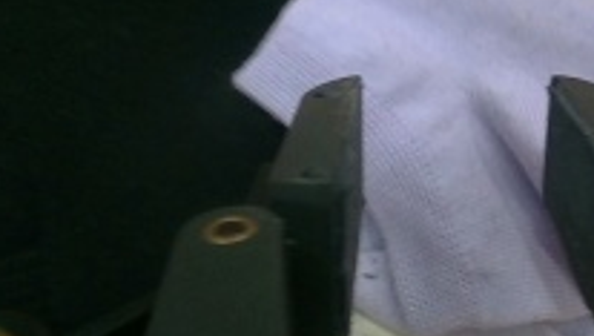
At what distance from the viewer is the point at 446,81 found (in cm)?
12.8

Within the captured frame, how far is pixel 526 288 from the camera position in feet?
0.38

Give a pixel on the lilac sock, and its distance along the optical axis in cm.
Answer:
[474, 110], 12.7 cm

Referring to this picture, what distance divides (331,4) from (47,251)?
7.9 cm

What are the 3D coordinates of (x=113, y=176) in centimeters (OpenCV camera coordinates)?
(-3.9, 0.1, 14.7)

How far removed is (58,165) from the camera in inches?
5.92

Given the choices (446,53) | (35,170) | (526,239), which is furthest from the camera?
(35,170)

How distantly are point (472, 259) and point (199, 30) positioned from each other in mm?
80

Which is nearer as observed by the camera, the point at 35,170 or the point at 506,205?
the point at 506,205

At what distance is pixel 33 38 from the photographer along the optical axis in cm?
15.6

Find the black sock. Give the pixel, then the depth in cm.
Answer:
(44, 12), 15.7 cm

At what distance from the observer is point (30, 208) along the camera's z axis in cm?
15.8

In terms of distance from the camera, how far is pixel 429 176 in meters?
0.11

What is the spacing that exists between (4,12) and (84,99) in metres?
0.03

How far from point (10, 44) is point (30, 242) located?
0.05 meters

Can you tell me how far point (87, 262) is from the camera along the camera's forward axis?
0.13 m

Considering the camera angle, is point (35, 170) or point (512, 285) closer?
point (512, 285)

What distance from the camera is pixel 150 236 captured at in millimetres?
131

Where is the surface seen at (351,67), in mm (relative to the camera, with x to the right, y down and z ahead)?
(12, -21, 128)
